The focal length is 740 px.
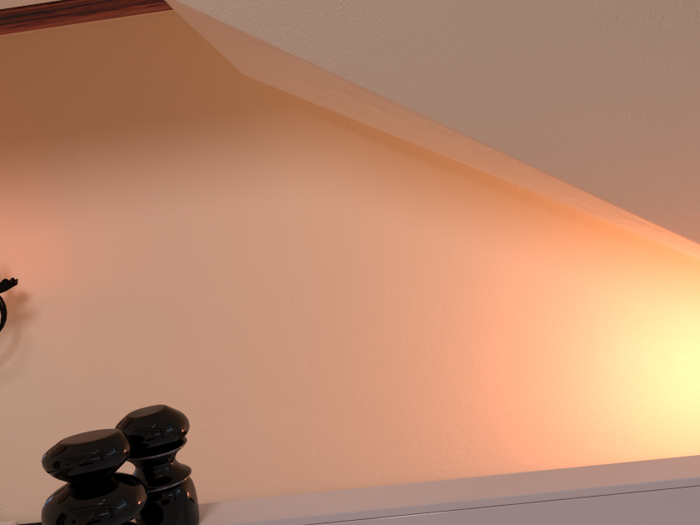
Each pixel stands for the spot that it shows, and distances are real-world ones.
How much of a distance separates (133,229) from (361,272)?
85cm

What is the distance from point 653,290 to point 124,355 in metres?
1.95

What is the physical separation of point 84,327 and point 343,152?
1164 millimetres

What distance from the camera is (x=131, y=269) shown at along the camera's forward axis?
2729 mm

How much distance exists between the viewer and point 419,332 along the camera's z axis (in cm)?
269

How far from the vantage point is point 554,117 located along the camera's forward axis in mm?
1515

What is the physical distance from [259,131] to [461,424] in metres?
1.30

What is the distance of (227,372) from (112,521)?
68.6 inches

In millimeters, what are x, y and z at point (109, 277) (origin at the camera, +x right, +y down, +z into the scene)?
(-889, 58, 2736)

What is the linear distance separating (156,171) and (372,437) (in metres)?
1.26

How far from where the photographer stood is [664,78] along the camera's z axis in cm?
147

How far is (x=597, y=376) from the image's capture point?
2671 millimetres

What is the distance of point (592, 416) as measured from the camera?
2.69 m

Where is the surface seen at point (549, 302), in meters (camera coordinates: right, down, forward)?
(0.72, 0.15, 2.65)

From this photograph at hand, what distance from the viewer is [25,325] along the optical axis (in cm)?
277

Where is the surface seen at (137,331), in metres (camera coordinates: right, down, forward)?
(-0.80, 0.26, 2.75)

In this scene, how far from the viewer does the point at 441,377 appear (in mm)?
2704

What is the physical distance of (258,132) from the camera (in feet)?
8.76
